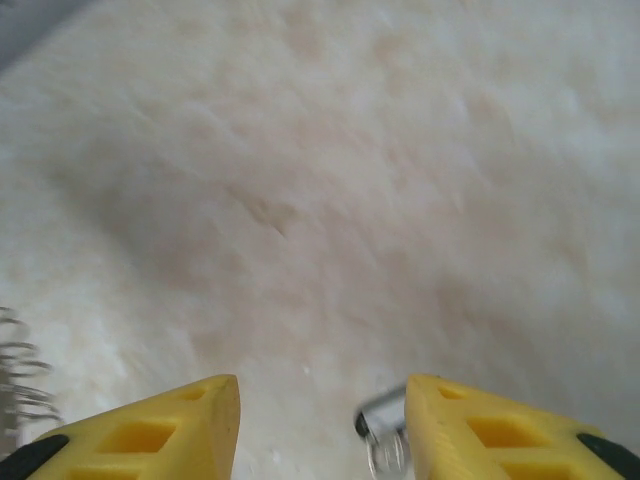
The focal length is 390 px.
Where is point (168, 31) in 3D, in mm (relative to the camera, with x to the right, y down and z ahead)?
(-196, -276, 505)

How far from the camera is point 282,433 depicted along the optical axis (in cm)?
24.7

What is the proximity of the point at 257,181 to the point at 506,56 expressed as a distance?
254 millimetres

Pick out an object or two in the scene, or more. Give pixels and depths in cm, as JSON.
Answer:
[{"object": "key", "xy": [382, 426], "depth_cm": 23.6}]

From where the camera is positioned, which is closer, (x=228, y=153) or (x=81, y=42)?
(x=228, y=153)

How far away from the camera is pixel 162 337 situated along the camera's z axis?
0.297 m

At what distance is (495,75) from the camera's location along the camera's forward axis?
348 mm

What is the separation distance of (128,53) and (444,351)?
51.6 centimetres

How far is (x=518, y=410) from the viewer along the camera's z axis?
0.071 metres

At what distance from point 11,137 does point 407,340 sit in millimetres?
515

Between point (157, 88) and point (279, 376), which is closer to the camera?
point (279, 376)

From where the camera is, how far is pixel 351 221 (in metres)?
0.309

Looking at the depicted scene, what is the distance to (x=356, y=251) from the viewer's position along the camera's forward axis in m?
0.296

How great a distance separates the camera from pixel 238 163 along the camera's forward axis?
36.5 centimetres

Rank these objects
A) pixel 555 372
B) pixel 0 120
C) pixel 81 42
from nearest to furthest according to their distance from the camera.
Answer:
pixel 555 372 < pixel 0 120 < pixel 81 42

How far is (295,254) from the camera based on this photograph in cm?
30.6

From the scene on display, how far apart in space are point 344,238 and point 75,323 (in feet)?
0.757

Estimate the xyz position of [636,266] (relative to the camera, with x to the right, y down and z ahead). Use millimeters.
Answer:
(201, 14, 248)
